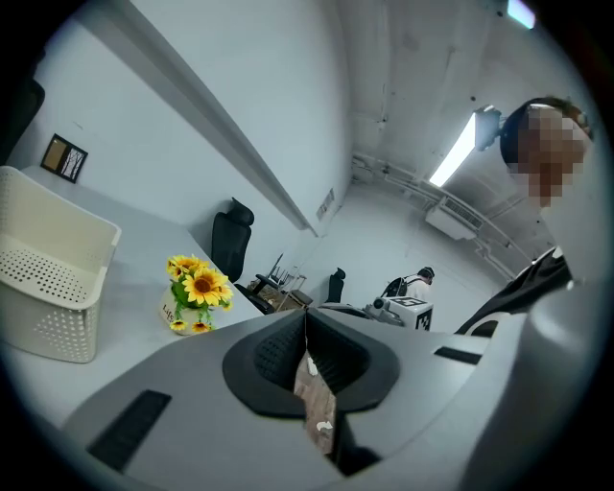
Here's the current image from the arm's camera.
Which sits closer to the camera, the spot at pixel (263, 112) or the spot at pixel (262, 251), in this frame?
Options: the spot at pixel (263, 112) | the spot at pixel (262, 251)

the spot at pixel (263, 112)

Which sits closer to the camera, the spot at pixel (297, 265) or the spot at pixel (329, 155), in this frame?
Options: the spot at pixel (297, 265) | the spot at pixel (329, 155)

the spot at pixel (329, 155)

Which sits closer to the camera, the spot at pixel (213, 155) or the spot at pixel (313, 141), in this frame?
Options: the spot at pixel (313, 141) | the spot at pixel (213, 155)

the spot at pixel (213, 155)

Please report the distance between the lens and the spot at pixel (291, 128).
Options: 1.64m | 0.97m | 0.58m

0.97m

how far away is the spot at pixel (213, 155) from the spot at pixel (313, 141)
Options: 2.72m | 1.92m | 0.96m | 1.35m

0.96m

